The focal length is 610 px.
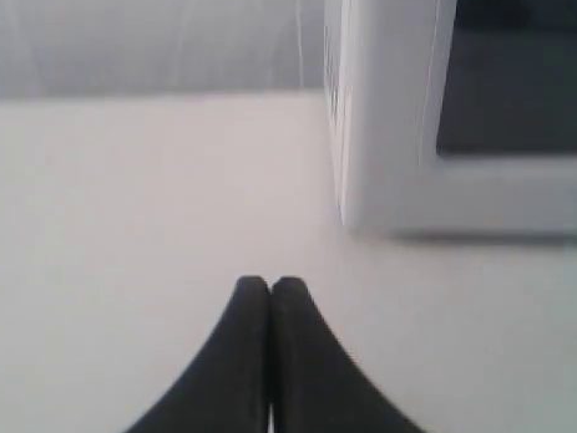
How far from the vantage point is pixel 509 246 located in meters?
0.431

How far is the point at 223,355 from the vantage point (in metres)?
0.088

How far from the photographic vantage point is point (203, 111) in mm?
637

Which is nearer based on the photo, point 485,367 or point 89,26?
point 485,367

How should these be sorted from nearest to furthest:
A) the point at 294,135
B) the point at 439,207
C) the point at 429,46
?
the point at 429,46 < the point at 439,207 < the point at 294,135

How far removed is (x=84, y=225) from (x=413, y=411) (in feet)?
0.871

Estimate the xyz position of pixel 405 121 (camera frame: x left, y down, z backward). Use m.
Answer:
(-0.063, -0.051, -0.329)

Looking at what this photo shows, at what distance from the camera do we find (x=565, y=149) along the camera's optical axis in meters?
0.336

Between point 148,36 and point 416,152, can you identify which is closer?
point 416,152

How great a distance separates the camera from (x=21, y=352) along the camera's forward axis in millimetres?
343

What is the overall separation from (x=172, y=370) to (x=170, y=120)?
0.342 m

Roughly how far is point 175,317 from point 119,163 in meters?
0.215

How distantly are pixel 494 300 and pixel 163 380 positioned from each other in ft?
0.658

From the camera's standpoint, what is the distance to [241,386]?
0.265 feet

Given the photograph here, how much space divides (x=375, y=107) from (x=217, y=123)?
314 mm

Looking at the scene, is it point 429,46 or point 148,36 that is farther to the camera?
point 148,36

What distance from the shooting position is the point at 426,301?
0.383 metres

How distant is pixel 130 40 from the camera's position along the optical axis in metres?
0.668

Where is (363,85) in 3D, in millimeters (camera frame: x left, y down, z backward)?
(-39, -69, -317)

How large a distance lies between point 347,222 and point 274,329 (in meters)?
0.297

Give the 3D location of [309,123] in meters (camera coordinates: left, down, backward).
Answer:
(-0.021, -0.093, -0.612)

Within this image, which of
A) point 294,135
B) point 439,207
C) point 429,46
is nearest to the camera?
point 429,46

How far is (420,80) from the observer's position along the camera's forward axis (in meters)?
0.312
